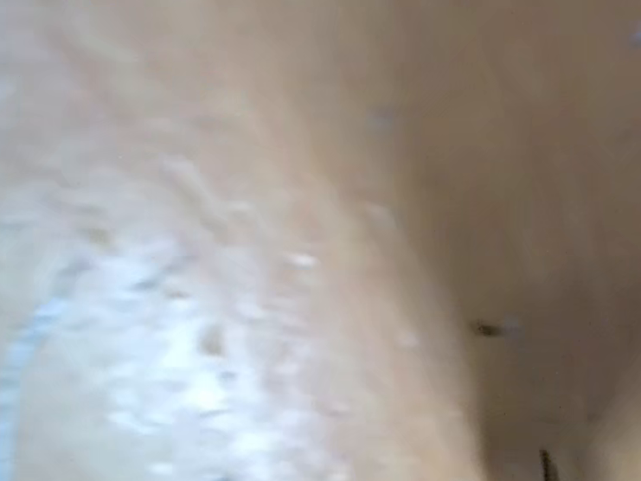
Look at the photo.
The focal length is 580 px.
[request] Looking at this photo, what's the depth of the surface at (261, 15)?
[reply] About 7.6 cm from the camera.
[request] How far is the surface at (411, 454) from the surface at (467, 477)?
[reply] 1.3 cm
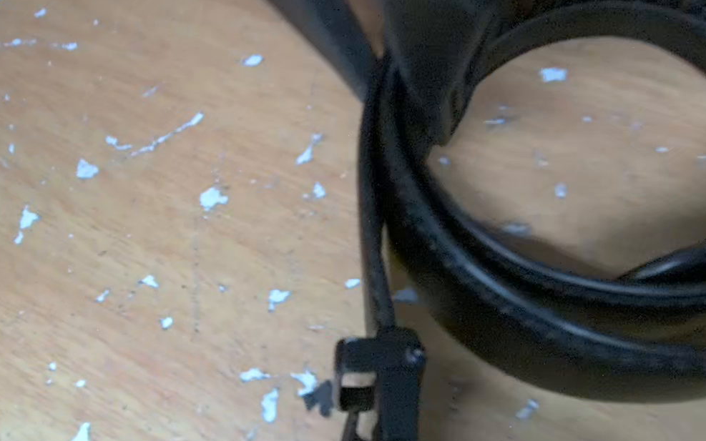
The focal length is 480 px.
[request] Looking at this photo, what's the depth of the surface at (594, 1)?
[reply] About 15.9 cm from the camera.
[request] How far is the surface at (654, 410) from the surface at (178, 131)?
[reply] 16.4 cm
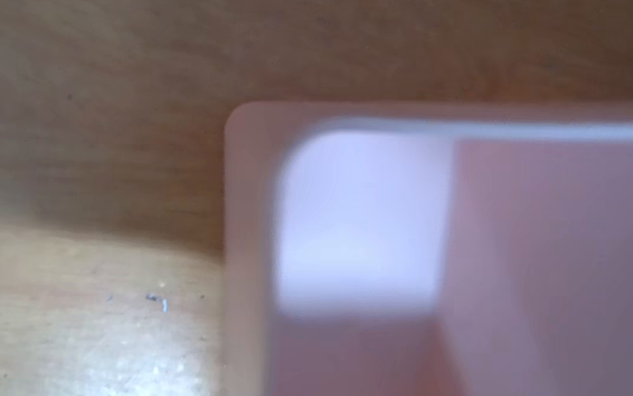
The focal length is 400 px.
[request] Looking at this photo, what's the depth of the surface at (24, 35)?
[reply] About 8.4 cm from the camera.
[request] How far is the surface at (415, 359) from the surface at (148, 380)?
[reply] 9.5 cm
